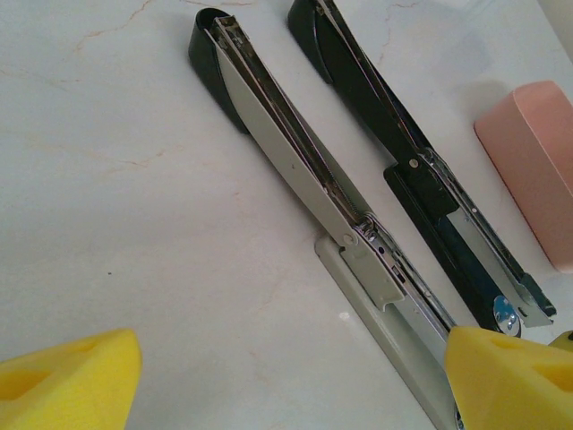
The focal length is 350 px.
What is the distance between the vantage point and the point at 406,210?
24.6 centimetres

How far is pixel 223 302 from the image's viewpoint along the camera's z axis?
0.531ft

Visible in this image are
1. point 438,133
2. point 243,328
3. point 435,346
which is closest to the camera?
point 243,328

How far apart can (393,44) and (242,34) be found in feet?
0.630

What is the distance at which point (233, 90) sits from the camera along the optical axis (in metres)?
0.188

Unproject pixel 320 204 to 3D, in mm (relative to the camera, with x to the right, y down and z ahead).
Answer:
(18, -5, 184)

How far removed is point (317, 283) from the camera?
7.49 inches

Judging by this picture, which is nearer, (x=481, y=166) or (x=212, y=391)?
(x=212, y=391)

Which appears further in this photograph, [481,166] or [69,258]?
[481,166]

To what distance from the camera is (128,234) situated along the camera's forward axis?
0.498 ft

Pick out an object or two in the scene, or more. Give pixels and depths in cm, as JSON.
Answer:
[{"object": "grey stapler", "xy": [295, 170], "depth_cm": 18.4}, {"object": "salmon-pink tray", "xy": [537, 161], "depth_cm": 29.9}, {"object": "black stapler", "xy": [403, 134], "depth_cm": 23.1}]

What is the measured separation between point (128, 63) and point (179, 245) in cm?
10.0

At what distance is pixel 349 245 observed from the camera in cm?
18.5

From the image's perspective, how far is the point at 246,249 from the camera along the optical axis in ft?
0.580

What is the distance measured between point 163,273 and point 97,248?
28mm

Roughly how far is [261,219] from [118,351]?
111mm

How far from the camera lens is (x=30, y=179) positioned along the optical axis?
14.1 centimetres

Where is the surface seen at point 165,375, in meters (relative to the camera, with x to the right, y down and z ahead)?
(-0.049, 0.064, 0.140)
